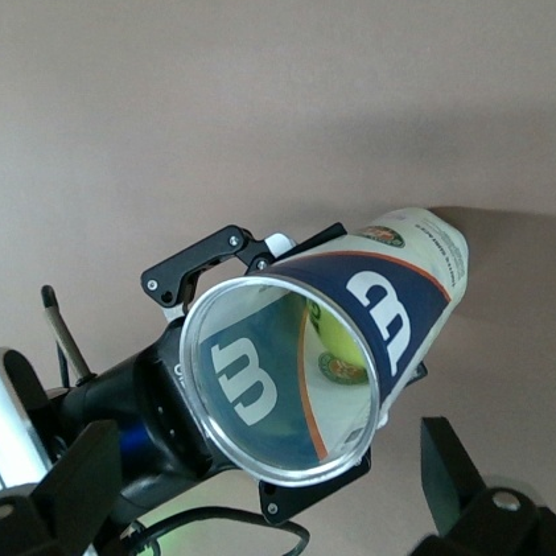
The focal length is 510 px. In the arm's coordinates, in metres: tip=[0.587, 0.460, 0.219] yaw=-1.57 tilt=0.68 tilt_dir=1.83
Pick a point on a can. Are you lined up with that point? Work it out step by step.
Can: pixel (303, 350)
Going straight down, the gripper lands at: (456, 284)
Error right in the picture ~ -0.031 m
Error up in the picture ~ -0.007 m
Picture right, in the arm's axes = (cos(yaw), sin(yaw)) = (cos(-1.57), sin(-1.57)) = (0.001, -1.000)
Picture up, in the arm's axes = (-sin(yaw), cos(yaw)) = (1.000, 0.001)
Move = error right * picture right + error up * picture up = -0.031 * (0.001, -1.000) + (-0.007) * (1.000, 0.001) = (-0.007, 0.031) m
New position = tip + move = (0.587, 0.460) + (-0.007, 0.031) = (0.580, 0.491) m
Length of the move = sqrt((-0.007)**2 + 0.031**2) = 0.032 m
Lined up (within 0.02 m)? 0.032 >= 0.02, so no
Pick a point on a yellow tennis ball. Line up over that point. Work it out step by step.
Yellow tennis ball: pixel (334, 337)
Going straight down, the gripper lands at: (456, 284)
Error right in the picture ~ -0.022 m
Error up in the picture ~ -0.003 m
Picture right, in the arm's axes = (cos(yaw), sin(yaw)) = (cos(-1.57), sin(-1.57)) = (0.001, -1.000)
Picture up, in the arm's axes = (-sin(yaw), cos(yaw)) = (1.000, 0.001)
Move = error right * picture right + error up * picture up = -0.022 * (0.001, -1.000) + (-0.003) * (1.000, 0.001) = (-0.003, 0.022) m
New position = tip + move = (0.587, 0.460) + (-0.003, 0.022) = (0.584, 0.482) m
Length of the move = sqrt((-0.003)**2 + 0.022**2) = 0.022 m
Already lined up (within 0.02 m)? 0.022 >= 0.02, so no
